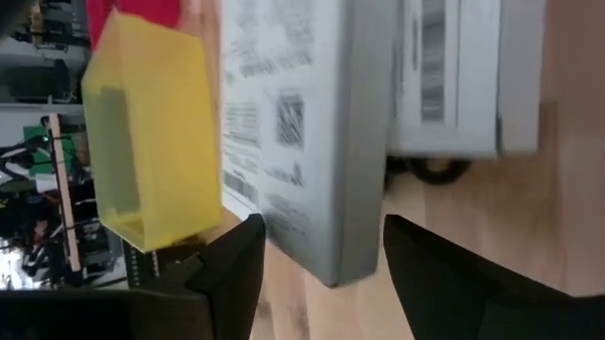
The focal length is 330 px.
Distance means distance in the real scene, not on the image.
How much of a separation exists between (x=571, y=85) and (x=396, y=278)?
7.5 cm

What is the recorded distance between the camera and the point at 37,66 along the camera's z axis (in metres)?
4.051

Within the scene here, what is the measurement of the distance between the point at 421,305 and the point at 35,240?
3.264m

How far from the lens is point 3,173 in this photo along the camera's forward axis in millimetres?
2410

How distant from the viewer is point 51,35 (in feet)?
9.739

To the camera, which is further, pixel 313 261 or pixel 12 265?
pixel 12 265

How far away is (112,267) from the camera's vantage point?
2768 mm

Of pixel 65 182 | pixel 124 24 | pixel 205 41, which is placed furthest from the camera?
pixel 65 182

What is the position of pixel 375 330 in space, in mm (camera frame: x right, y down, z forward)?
(37, 81, 164)

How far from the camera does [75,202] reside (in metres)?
2.490

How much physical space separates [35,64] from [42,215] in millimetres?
2644

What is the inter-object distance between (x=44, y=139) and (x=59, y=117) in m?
0.261

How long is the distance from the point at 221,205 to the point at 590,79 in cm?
25.4

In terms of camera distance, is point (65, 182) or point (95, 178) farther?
point (65, 182)

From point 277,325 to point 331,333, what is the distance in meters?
0.062

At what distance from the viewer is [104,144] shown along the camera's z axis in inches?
17.07

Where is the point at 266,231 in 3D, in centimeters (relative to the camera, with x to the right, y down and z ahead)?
(-1.2, 2.0, 10.5)

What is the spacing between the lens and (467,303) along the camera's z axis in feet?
0.205

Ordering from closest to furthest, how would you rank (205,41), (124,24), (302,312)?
(302,312) < (124,24) < (205,41)

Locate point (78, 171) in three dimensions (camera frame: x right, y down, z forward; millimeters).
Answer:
(-1788, 8, 2545)

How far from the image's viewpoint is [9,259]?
2520 mm

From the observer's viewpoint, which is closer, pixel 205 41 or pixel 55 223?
pixel 205 41

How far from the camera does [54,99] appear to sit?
415.1 centimetres
